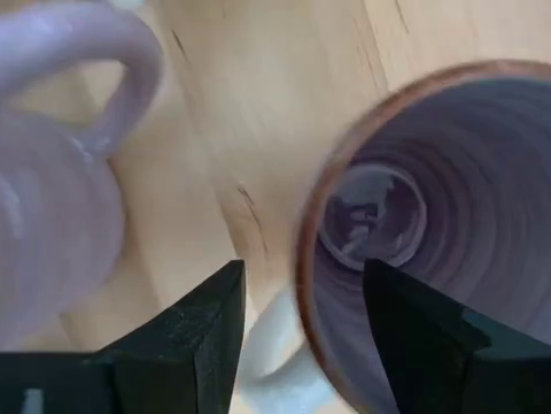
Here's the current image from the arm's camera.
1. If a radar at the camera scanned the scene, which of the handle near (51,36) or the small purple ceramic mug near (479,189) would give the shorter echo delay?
the handle
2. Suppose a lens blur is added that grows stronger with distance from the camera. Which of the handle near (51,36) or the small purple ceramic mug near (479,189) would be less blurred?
the handle
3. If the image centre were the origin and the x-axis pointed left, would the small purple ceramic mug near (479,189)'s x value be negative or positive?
negative
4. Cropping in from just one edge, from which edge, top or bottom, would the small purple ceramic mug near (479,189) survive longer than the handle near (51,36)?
top
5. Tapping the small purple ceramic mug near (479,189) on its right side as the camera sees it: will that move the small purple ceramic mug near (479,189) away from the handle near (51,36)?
no
